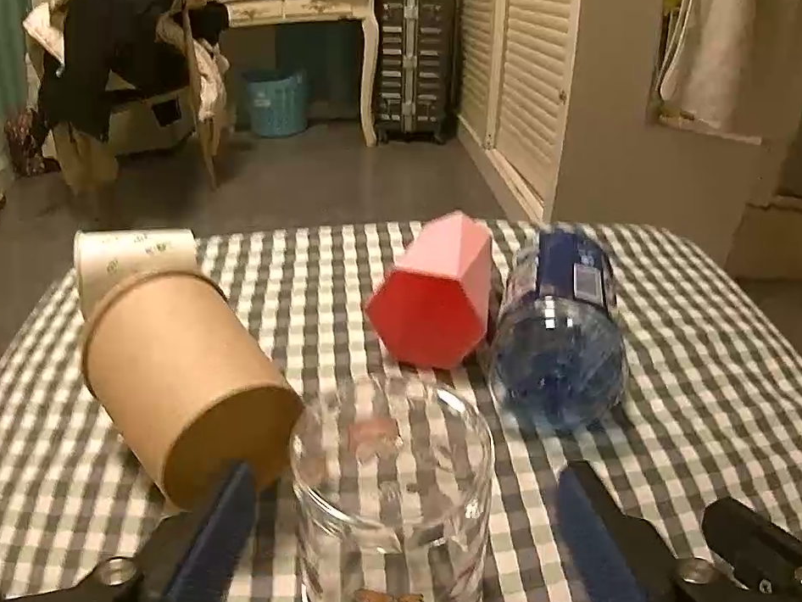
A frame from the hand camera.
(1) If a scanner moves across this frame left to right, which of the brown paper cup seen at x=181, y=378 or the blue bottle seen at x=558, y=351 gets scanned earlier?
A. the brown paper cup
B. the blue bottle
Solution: A
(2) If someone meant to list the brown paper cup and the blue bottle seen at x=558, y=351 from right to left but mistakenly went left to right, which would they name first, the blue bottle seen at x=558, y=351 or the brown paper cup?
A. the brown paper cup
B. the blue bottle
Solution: A
